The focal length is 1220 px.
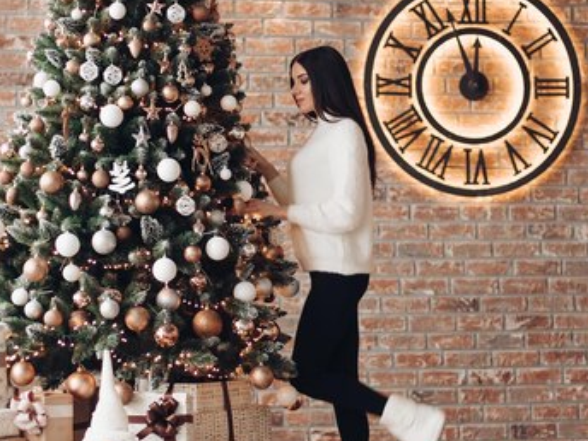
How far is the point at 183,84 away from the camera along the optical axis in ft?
12.9

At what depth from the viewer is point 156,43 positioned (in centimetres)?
395

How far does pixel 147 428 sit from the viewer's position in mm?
3494

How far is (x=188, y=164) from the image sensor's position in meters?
3.99

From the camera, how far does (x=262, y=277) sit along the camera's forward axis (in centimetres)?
407

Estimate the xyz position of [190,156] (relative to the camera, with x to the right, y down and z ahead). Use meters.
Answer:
(-0.34, -0.21, 3.98)

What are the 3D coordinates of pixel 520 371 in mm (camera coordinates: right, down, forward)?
(1163, 776, 6249)

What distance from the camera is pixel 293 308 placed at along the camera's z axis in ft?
20.2

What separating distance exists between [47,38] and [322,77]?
0.90 m

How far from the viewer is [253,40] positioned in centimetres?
619

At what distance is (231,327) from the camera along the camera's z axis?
3966 mm

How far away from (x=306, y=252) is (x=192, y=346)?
474 mm

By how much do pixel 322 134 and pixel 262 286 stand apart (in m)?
0.54

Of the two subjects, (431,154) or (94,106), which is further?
(431,154)

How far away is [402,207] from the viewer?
622 cm

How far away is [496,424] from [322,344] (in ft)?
8.63

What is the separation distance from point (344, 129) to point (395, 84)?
94.9 inches

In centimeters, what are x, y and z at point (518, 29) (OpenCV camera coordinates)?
(117, -99, 632)

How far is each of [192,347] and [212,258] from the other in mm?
287

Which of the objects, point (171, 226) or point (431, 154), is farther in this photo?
point (431, 154)
